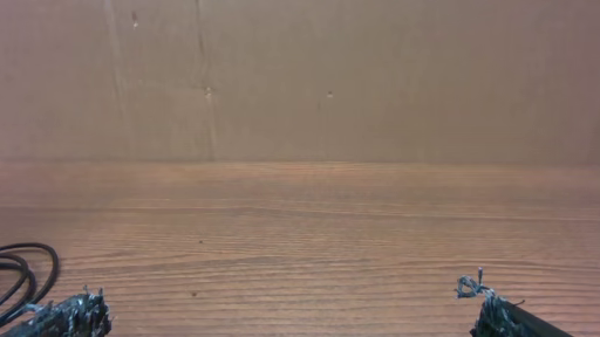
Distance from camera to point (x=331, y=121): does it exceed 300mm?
yes
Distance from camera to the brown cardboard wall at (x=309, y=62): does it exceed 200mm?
yes
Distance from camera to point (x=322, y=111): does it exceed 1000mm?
no
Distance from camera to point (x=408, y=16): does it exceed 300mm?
yes
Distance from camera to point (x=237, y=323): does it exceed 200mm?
yes
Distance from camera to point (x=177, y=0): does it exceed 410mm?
yes
